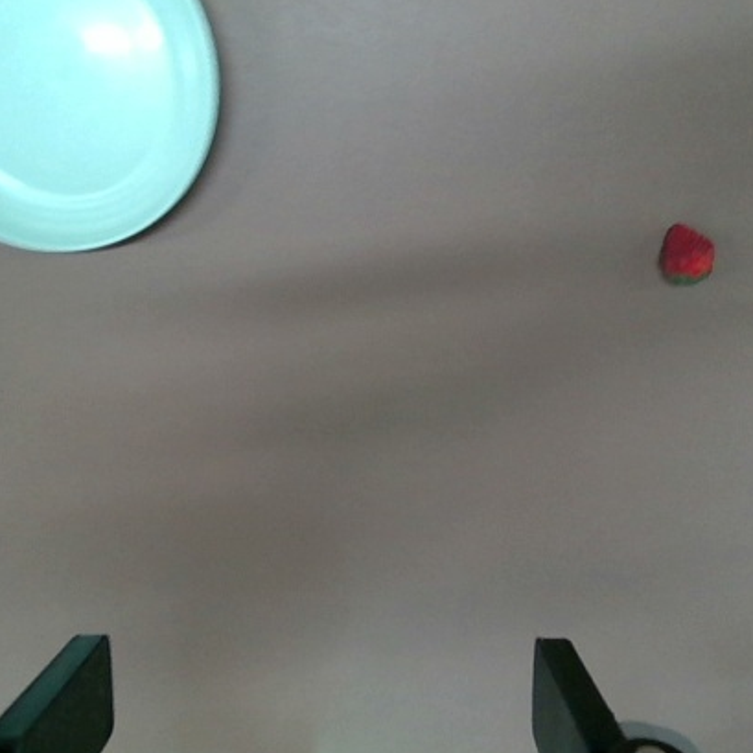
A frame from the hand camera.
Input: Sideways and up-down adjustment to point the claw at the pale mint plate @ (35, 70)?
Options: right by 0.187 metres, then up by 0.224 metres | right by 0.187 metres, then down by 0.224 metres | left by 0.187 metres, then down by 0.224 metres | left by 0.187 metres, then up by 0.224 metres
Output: left by 0.187 metres, then up by 0.224 metres
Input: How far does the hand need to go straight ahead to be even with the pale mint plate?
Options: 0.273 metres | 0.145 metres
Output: 0.273 metres
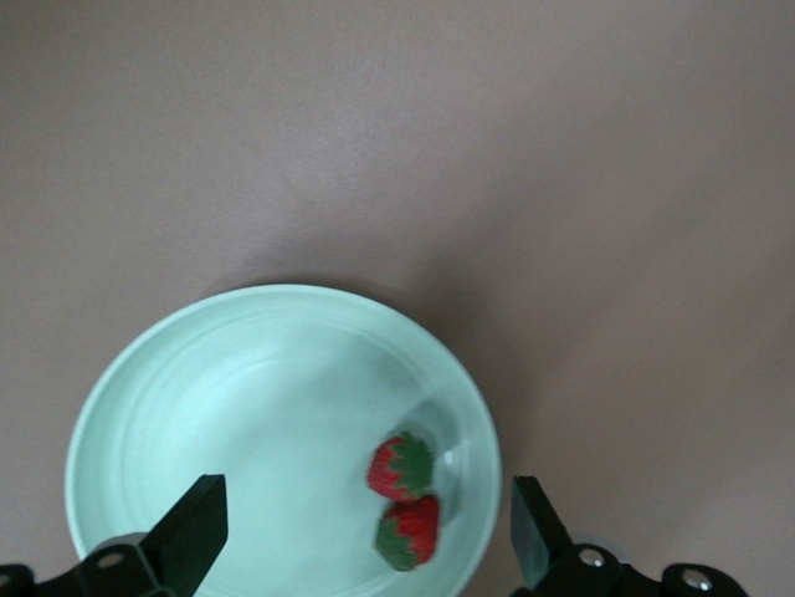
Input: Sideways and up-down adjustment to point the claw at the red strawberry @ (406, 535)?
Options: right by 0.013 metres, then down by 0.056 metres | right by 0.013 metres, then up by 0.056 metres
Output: right by 0.013 metres, then down by 0.056 metres
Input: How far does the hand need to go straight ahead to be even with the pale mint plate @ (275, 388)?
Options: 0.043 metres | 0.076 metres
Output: 0.076 metres
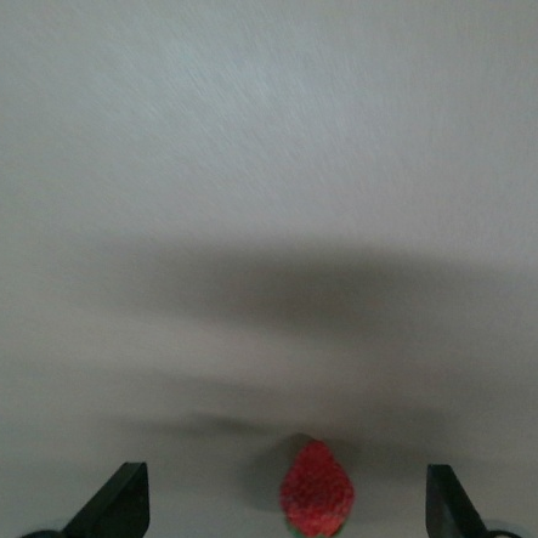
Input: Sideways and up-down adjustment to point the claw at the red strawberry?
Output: Right by 0.009 metres, then down by 0.018 metres.
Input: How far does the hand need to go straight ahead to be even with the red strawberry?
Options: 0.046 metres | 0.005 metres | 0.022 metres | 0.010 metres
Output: 0.022 metres
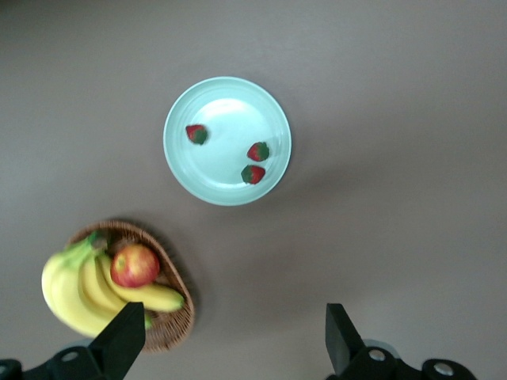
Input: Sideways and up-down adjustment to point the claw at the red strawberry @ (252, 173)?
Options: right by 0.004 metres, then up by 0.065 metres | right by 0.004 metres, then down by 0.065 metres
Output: right by 0.004 metres, then up by 0.065 metres
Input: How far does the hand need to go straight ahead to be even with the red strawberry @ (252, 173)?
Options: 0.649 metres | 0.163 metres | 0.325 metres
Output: 0.325 metres
